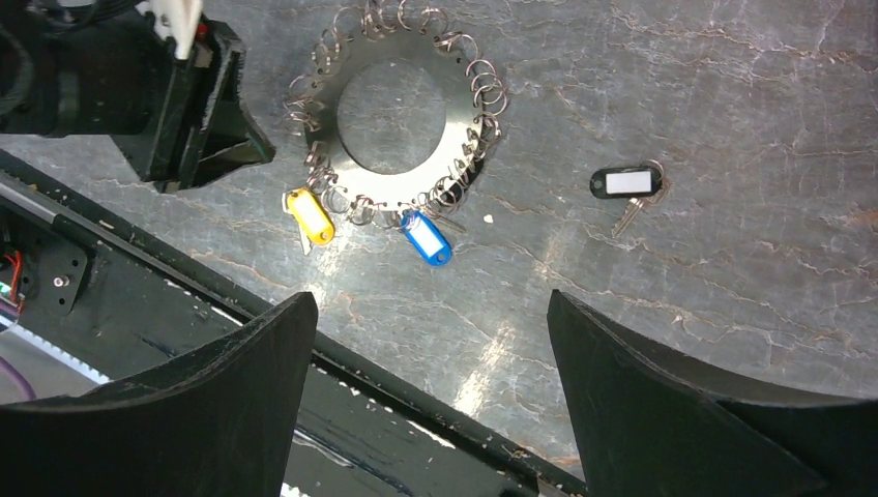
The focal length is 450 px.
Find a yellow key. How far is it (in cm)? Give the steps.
Position in the image: (300, 202)
Edges: (290, 191), (330, 240)
Size in the image = √((330 - 290)² + (240 - 191)²) = 63 px
Physical size ≈ 5.0 cm
Distance from the camera = focal length · physical size / size in the image = 450 · 5.0 / 63 = 35.7 cm
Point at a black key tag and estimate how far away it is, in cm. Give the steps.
Position in the image: (617, 181)
Edges: (590, 188), (661, 176)
Size in the image = √((661 - 590)² + (188 - 176)²) = 72 px
Physical size ≈ 4.9 cm
Distance from the camera = focal length · physical size / size in the image = 450 · 4.9 / 72 = 30.6 cm
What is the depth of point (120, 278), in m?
0.396
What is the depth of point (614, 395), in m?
0.095
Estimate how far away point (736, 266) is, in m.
0.316
